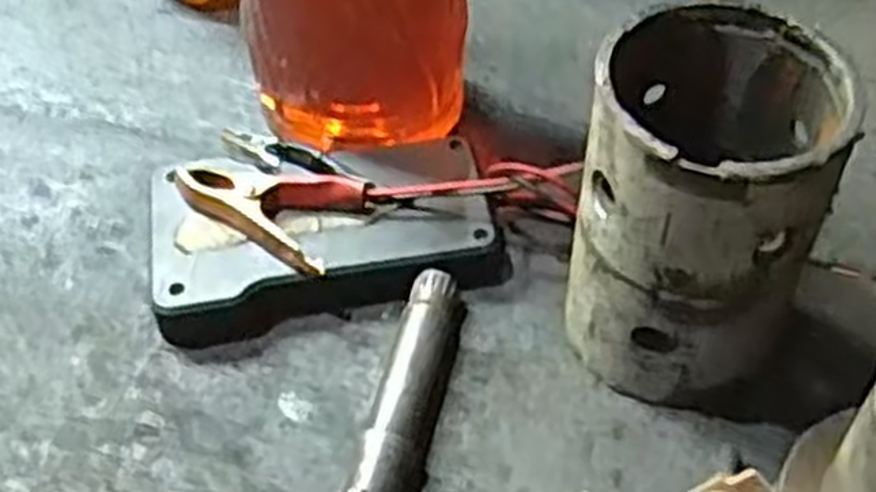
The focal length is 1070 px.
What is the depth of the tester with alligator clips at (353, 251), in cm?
37.2
